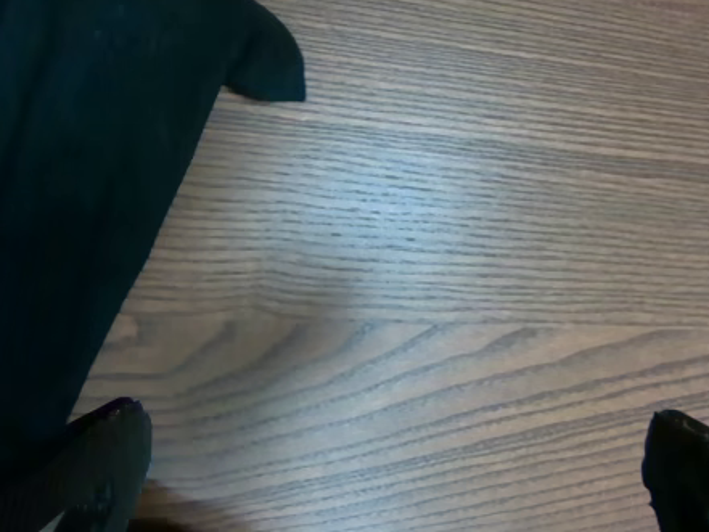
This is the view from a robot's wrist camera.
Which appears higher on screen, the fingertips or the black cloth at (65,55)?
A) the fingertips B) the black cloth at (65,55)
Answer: B
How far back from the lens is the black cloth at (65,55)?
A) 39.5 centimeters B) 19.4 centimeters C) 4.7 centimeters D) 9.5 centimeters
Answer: B
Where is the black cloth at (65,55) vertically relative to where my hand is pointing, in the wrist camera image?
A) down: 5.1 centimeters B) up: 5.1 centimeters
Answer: B
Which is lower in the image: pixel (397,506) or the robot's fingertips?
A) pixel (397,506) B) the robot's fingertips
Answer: A
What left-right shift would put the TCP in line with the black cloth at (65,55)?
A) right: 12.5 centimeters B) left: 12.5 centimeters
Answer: B
